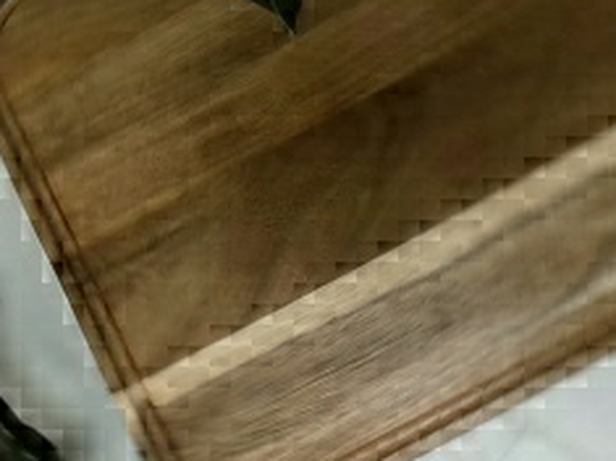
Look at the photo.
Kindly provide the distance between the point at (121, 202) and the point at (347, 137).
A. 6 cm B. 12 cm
B.
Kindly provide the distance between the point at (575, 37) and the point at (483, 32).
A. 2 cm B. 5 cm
B.
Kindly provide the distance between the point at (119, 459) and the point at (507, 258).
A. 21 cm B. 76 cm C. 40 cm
A.
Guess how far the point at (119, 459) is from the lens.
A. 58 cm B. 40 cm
B.
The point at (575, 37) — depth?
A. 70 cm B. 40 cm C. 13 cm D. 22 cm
B.
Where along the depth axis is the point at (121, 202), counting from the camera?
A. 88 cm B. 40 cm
B.
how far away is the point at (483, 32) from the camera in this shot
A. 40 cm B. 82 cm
A.
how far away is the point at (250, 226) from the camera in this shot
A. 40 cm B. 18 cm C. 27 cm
A.
